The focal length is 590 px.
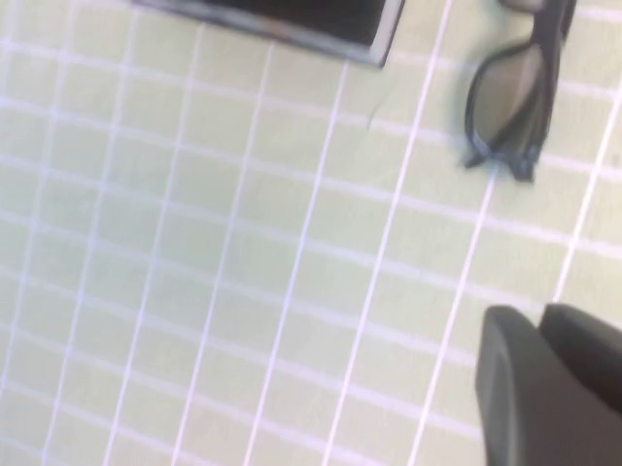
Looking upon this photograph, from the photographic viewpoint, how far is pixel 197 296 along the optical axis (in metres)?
0.38

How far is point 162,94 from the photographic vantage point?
378 mm

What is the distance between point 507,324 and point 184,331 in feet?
1.02

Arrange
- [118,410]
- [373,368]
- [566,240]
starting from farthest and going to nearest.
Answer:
[118,410] > [373,368] > [566,240]

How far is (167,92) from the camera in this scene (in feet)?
1.24

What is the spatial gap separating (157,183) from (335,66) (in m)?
0.14

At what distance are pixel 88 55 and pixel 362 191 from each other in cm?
20.6

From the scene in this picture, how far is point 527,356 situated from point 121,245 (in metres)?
0.34

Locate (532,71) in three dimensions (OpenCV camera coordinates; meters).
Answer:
(0.117, -0.092, 0.313)

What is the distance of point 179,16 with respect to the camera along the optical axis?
0.37m

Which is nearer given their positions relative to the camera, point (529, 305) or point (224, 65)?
point (529, 305)

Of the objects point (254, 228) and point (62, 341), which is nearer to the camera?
point (254, 228)

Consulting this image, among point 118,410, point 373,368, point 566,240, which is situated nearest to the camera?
point 566,240

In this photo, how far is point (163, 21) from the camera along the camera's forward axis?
0.38m

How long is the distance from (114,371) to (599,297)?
30.5 centimetres

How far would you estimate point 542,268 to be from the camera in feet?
1.05

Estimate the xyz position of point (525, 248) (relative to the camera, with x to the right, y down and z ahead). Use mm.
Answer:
(118, 1, 323)

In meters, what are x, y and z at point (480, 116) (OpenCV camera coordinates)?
(0.093, -0.070, 0.323)

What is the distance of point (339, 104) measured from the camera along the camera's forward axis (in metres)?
0.35

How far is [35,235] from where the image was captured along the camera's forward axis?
416 mm

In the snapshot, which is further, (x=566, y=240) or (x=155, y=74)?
(x=155, y=74)

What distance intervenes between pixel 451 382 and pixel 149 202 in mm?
220

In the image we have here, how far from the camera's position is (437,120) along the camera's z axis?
33.3 cm
